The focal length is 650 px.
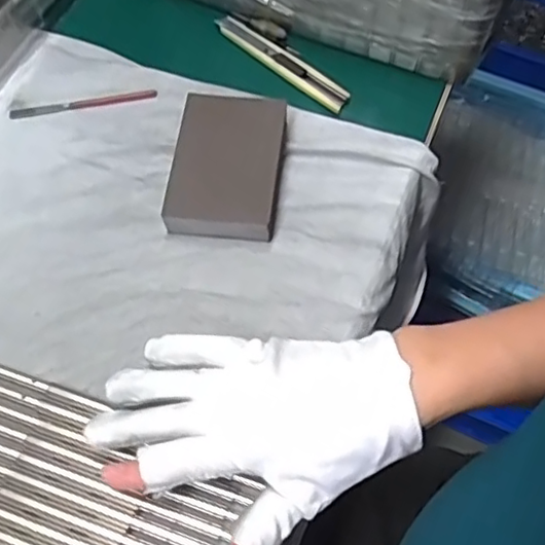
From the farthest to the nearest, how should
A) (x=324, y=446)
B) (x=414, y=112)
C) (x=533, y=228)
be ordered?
1. (x=533, y=228)
2. (x=414, y=112)
3. (x=324, y=446)

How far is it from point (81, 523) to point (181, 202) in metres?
0.196

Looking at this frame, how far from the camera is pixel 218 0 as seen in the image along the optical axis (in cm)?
52.1

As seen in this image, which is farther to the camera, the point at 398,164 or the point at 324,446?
the point at 398,164

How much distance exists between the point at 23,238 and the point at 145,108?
13.2 cm

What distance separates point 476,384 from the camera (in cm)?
31.8

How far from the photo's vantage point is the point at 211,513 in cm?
33.9

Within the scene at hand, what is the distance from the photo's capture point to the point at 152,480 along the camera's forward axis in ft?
1.046

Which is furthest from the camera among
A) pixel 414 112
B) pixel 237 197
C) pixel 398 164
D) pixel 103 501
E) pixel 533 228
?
pixel 533 228

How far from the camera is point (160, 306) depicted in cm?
40.1

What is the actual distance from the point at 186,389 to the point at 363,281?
5.31 inches

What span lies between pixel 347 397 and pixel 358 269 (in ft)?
0.389

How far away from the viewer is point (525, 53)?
4.092 feet

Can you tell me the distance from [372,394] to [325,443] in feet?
0.109

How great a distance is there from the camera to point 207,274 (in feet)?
1.358

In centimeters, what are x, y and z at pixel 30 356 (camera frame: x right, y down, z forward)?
(-14.6, 5.1, 38.8)

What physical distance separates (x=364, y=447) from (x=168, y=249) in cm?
19.0

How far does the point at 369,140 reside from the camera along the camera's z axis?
0.458 m

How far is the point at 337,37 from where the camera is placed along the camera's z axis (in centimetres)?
50.2

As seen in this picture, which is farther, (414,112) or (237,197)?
(414,112)

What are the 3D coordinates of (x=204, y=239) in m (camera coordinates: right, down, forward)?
(-0.045, -0.022, 0.427)

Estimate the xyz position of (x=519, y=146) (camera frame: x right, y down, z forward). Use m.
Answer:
(0.323, -0.164, 0.858)

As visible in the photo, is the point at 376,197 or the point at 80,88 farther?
the point at 80,88
